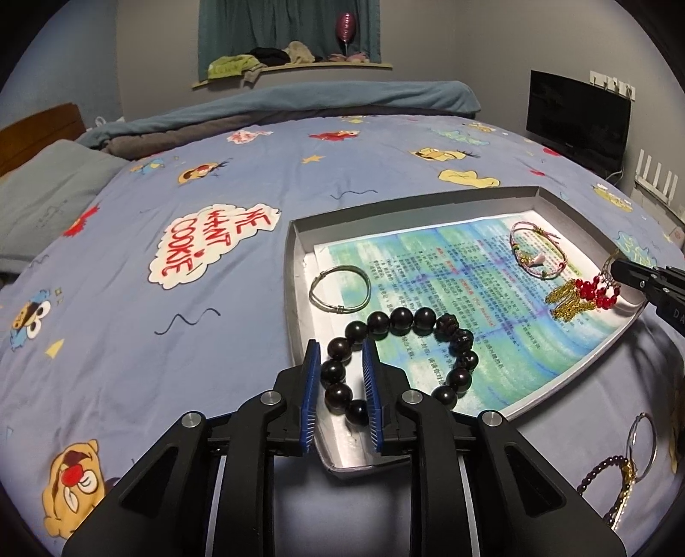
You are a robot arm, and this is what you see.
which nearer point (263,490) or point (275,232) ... Point (263,490).
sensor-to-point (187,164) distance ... 0.519 m.
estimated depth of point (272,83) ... 1.575 m.
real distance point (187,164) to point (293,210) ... 0.448 m.
